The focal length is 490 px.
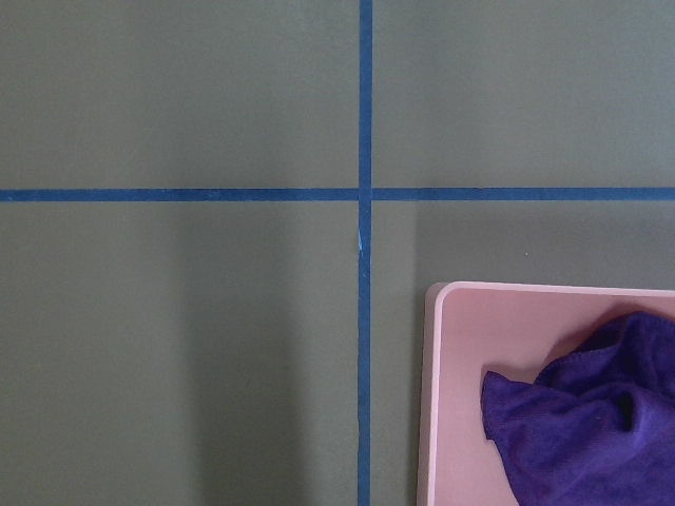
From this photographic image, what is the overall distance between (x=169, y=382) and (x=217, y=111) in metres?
0.22

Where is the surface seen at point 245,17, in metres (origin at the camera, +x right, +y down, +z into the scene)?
(-0.075, -0.187, 0.389)

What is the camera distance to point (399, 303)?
391mm

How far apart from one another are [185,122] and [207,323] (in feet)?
0.54

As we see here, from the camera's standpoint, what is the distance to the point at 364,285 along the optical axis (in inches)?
15.44

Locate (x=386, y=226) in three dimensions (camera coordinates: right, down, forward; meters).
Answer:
(0.038, -0.020, 0.390)

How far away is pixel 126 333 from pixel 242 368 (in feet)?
0.33

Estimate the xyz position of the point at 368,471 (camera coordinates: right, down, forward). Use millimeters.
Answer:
(24, 179, 395)

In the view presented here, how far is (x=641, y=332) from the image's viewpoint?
37.6cm

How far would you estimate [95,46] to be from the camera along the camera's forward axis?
1.292 ft

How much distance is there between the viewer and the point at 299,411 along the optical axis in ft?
1.30

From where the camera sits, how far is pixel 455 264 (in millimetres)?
389

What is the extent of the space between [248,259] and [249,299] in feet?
0.11

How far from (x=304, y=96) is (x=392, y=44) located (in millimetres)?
81

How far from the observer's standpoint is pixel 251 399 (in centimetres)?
39.7

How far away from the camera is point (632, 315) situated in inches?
14.66

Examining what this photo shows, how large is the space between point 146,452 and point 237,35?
13.70 inches

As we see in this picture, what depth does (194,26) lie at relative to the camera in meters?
0.39
